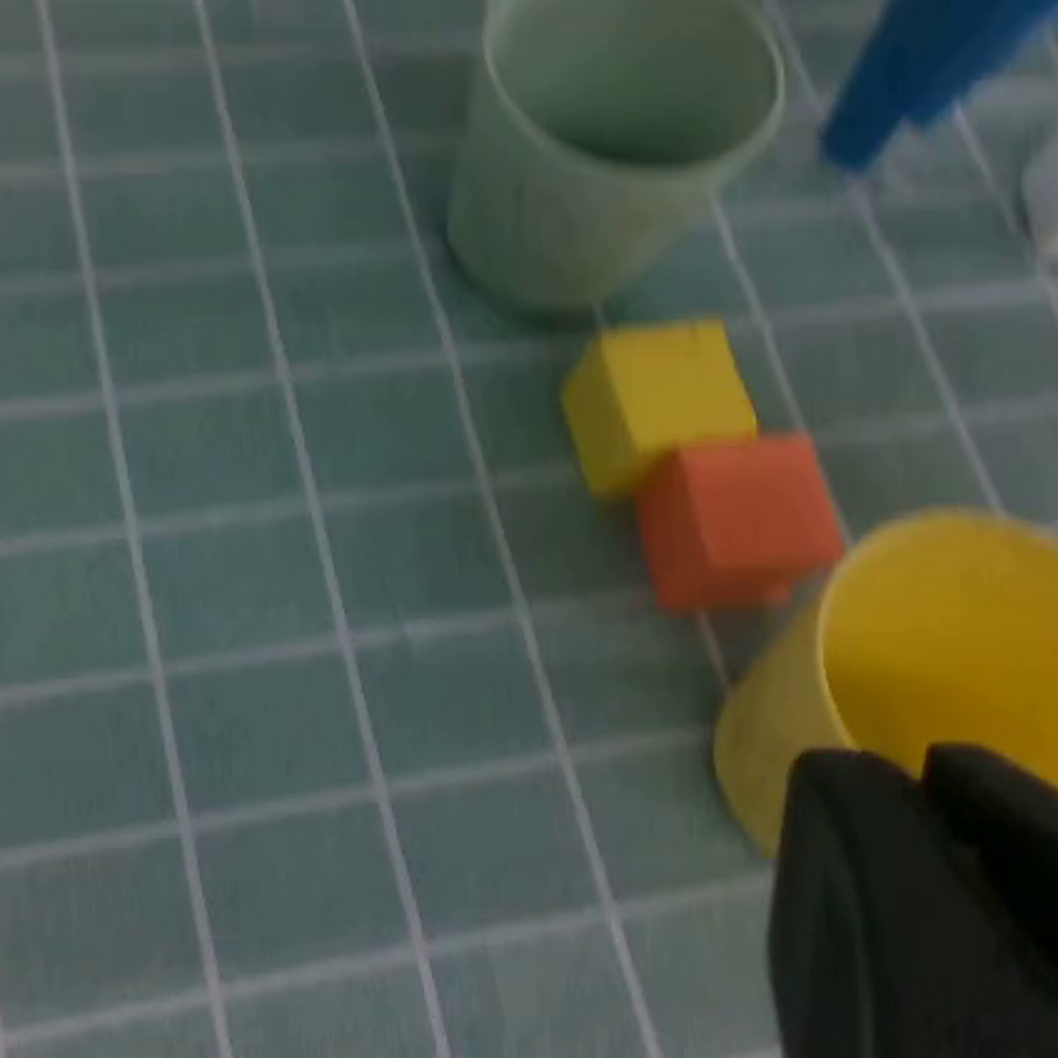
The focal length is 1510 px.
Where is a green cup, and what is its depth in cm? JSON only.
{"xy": [630, 73], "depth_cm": 43.3}
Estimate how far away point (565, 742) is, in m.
0.395
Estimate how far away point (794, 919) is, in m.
0.113
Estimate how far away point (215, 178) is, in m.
0.469
